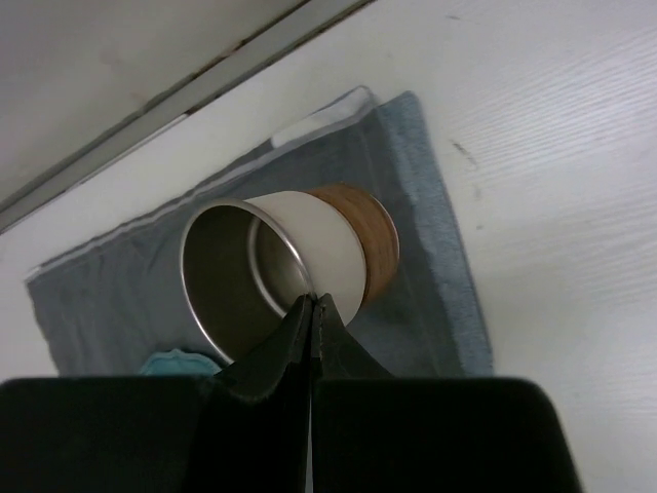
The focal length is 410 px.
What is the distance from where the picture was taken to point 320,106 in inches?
12.19

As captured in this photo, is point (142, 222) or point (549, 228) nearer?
point (549, 228)

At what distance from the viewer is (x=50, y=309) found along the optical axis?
52.1cm

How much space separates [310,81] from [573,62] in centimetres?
17.6

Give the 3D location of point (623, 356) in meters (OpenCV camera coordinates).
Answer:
(0.178, 0.065, 0.243)

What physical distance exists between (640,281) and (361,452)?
0.890 ft

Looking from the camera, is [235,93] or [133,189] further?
[133,189]

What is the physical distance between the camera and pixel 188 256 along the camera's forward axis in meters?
0.184

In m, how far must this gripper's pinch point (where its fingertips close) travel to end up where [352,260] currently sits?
0.035

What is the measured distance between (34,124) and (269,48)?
239 millimetres

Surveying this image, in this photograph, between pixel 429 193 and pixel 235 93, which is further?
pixel 235 93

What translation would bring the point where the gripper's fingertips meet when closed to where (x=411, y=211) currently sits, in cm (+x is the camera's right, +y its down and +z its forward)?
(6.2, -4.6, 13.7)

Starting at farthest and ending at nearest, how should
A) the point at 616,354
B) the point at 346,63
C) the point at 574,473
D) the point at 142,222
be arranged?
the point at 142,222
the point at 346,63
the point at 616,354
the point at 574,473

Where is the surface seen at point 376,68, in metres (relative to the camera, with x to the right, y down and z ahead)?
(0.032, -0.128, 0.286)

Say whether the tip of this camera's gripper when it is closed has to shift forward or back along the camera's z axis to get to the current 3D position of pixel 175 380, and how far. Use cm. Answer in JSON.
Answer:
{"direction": "back", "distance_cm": 11.5}

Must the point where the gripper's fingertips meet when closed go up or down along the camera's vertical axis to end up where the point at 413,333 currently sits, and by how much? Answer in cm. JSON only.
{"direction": "down", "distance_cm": 4.2}

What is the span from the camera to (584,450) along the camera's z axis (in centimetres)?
26.0

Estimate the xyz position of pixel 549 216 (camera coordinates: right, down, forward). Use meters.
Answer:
(0.136, -0.021, 0.250)

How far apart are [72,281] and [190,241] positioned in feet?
1.310

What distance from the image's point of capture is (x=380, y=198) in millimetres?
294

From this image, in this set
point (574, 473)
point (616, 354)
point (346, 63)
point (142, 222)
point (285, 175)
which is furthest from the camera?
point (142, 222)

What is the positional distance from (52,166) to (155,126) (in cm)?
17.6

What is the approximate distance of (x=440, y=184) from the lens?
27.6 centimetres

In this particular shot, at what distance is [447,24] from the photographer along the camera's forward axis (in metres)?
0.261

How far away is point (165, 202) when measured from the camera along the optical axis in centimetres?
40.0

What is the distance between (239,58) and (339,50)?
0.096 meters

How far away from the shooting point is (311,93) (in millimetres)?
312
